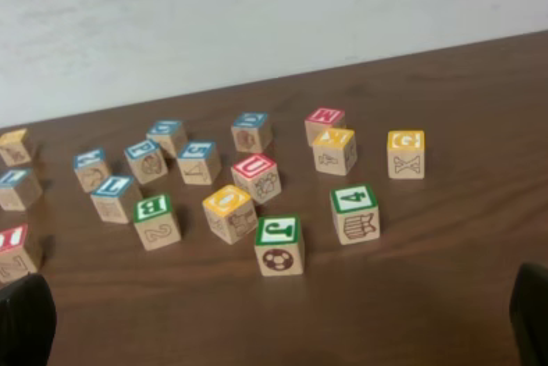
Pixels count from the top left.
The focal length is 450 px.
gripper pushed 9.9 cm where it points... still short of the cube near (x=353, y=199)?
Yes
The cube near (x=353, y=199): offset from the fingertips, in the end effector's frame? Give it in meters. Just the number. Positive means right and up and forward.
(0.057, -0.101, 0.214)
